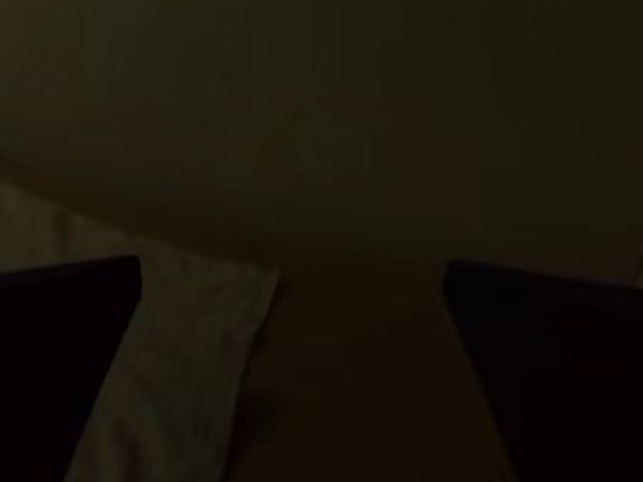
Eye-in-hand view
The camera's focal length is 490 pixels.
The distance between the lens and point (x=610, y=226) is 62.6 centimeters.
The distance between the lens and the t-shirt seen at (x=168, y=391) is 28.1 centimeters.
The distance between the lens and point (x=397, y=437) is 30.1 centimeters.
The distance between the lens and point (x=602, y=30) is 52.0 centimeters.
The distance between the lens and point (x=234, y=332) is 36.3 centimeters.
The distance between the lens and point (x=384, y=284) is 52.3 centimeters.
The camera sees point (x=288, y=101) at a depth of 55.7 centimeters.
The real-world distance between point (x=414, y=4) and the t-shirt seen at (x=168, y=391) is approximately 47.4 centimeters.
